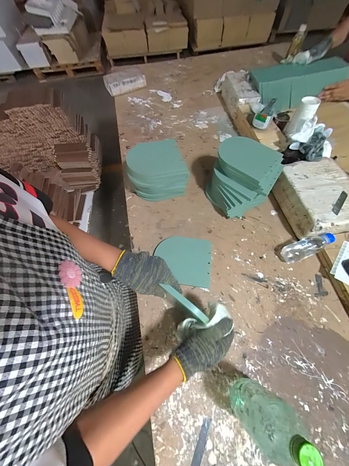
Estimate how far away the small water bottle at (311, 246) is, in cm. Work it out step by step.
Opposite edges: (280, 258), (335, 236)
Physical span: about 17.5 cm
Span in the image = sqrt((335 - 280)^2 + (258 - 236)^2) = 59 px
Focal length: about 180 px
Depth = focal length * physical span / span in the image = 180 * 17.5 / 59 = 53.4 cm
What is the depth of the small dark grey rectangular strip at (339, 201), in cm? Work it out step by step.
Opposite edges: (345, 191), (333, 213)
Physical span: about 7.3 cm
Span in the image = sqrt((345 - 333)^2 + (213 - 191)^2) = 25 px
Depth = focal length * physical span / span in the image = 180 * 7.3 / 25 = 52.6 cm
